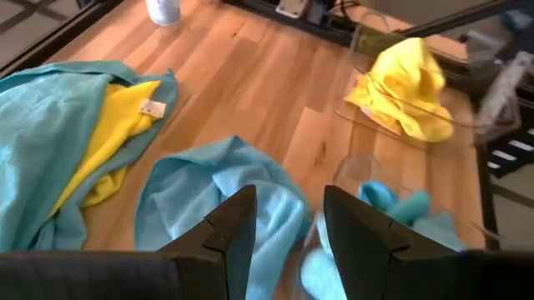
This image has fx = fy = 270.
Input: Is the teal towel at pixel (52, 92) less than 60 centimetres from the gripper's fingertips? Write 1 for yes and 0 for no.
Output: 1
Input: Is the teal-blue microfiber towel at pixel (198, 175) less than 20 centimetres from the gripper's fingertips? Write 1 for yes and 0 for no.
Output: 0
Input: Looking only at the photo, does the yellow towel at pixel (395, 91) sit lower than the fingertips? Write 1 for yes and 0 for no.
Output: 0
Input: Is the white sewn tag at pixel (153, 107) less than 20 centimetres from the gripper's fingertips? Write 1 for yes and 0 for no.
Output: 0
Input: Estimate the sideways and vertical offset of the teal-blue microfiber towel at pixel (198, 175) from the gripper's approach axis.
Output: 10.2 centimetres left / 9.2 centimetres down
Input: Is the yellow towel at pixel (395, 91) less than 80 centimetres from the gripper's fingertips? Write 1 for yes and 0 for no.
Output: 1
